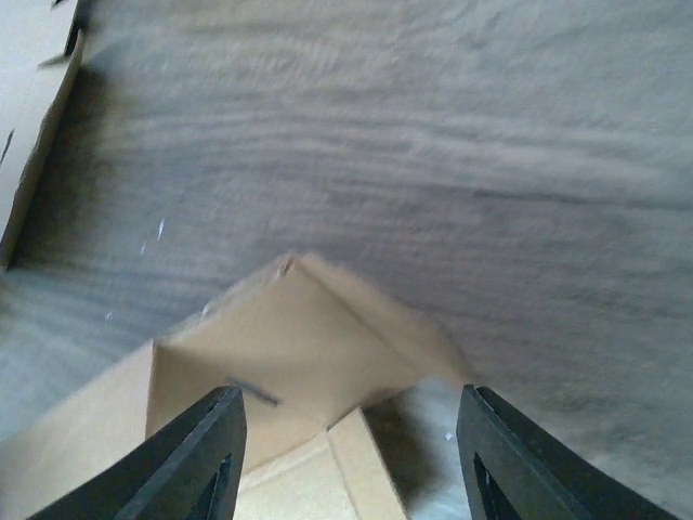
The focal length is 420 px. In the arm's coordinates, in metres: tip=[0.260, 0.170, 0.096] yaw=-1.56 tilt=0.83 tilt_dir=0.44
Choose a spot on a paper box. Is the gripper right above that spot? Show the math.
Paper box: at (318, 449)
Going straight down, the gripper lands at: (440, 401)
Error right in the image ≈ -0.052 m
Error up in the image ≈ -0.020 m
Image right, in the arm's axes = (cos(yaw), sin(yaw)) = (cos(-1.56), sin(-1.56)) = (0.011, -1.000)
Image up, in the arm's axes = (-sin(yaw), cos(yaw)) = (1.000, 0.011)
Move = error right × image right + error up × image up = -0.052 × (0.011, -1.000) + (-0.020) × (1.000, 0.011) = (-0.021, 0.052) m
New position = tip + move = (0.260, 0.170) + (-0.021, 0.052) = (0.239, 0.222) m
Distance to move = √((-0.021)² + 0.052²) = 0.056 m
Lined up (within 0.02 m)? 0.056 ≥ 0.02, so no
